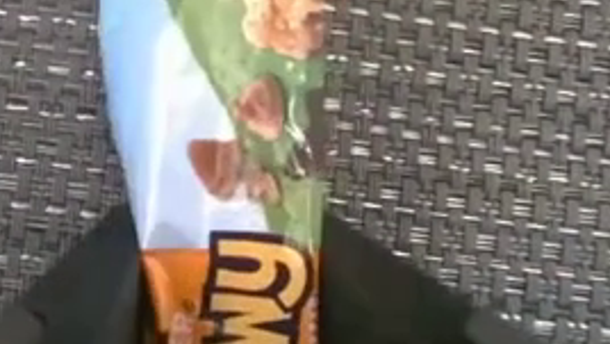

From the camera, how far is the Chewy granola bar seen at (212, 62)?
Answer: 8.5 centimetres or so.
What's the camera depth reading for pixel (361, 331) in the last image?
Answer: Roughly 8.2 centimetres from the viewpoint.
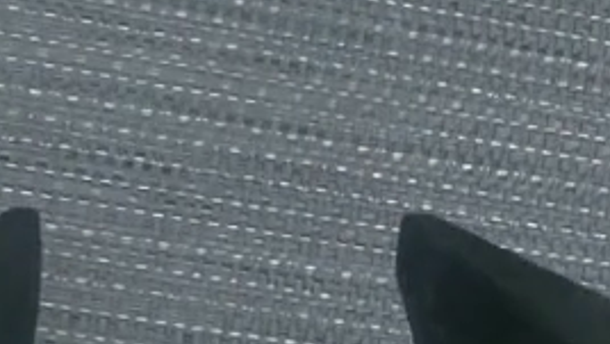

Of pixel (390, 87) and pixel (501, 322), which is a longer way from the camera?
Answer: Pixel (390, 87) is more distant.
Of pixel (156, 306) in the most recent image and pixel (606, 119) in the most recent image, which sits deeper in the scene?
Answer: Farther: pixel (606, 119) in the most recent image
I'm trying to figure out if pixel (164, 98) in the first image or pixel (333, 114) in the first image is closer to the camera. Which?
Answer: Pixel (164, 98) in the first image is the nearer one.
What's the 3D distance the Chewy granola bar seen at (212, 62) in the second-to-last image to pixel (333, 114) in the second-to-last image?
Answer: roughly 3.3 centimetres
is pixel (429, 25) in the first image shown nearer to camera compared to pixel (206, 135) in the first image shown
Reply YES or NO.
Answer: NO.
